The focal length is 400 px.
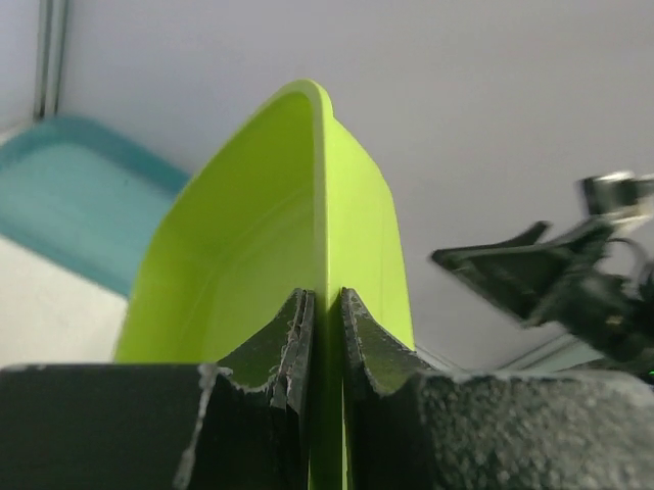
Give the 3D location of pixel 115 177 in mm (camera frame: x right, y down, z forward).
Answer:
(-376, -128, 707)

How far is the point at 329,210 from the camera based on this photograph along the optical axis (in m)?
0.156

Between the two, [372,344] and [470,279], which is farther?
[470,279]

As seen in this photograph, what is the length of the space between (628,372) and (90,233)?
0.693 metres

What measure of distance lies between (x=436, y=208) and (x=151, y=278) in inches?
18.78

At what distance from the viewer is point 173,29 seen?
23.59 inches

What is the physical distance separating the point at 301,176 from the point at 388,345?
194 millimetres

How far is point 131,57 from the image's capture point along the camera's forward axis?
25.32 inches

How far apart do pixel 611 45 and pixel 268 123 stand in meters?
0.474

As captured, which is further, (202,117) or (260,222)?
(202,117)

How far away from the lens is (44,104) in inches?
28.07

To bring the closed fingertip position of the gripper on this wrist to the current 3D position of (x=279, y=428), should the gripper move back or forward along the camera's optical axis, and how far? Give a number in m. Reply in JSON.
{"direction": "back", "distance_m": 0.090}

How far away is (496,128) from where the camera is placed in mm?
567

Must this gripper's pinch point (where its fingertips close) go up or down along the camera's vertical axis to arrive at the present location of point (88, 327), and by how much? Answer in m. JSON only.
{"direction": "down", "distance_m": 0.086}

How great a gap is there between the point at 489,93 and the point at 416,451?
597mm

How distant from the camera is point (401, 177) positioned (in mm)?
648

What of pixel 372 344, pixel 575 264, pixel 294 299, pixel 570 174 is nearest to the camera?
pixel 372 344

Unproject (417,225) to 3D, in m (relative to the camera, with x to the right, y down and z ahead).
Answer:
(0.155, -0.041, 0.691)

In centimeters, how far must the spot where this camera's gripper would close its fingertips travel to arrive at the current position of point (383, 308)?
4.9

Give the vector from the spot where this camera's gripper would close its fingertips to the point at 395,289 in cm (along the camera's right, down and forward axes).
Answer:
(3.7, 0.4, 6.7)

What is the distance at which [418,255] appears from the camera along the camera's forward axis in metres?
0.728

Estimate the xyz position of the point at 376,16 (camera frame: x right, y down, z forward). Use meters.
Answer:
(0.065, -0.307, 0.524)

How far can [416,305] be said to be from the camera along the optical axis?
0.796m

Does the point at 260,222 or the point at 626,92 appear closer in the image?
the point at 260,222

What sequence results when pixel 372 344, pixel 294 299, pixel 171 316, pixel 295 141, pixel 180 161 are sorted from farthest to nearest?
1. pixel 180 161
2. pixel 171 316
3. pixel 295 141
4. pixel 294 299
5. pixel 372 344

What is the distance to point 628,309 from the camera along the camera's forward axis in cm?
32.4

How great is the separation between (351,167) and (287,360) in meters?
0.130
